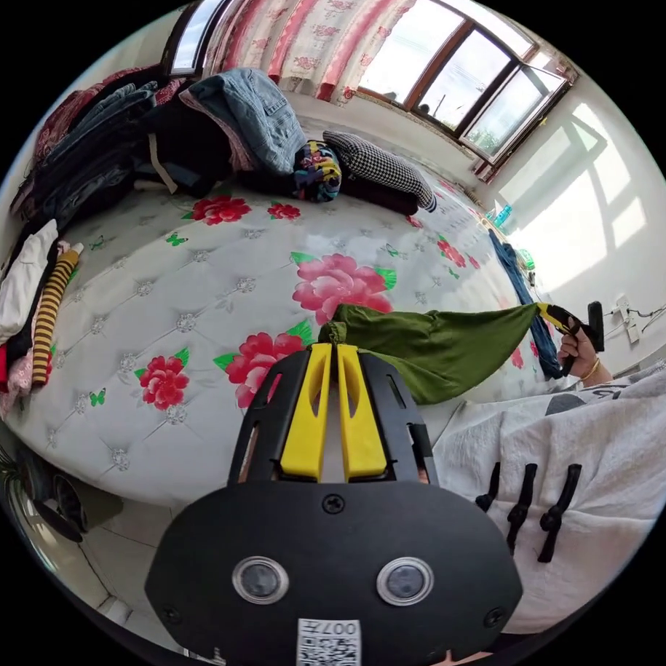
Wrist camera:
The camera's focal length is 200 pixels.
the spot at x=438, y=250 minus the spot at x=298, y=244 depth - 10.3 inches.
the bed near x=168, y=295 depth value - 14.2 inches.
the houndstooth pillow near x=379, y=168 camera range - 24.7 inches.
